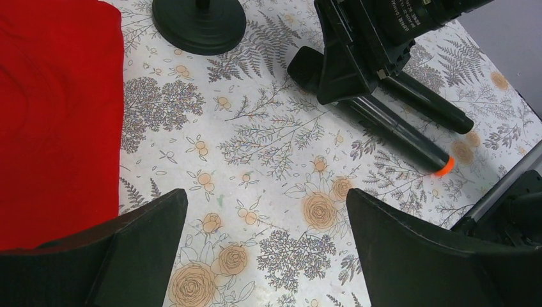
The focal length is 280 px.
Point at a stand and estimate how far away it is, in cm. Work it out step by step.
Location: (202, 25)
Edges: (156, 27), (245, 27)
Size in pixels = 245 - 156 = 89 px
True size ≈ 10.5 cm
Distance = focal length × true size / size in pixels = 280 × 10.5 / 89 = 33.0 cm
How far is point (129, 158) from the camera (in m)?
0.260
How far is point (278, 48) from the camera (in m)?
0.367
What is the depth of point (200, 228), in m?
0.257
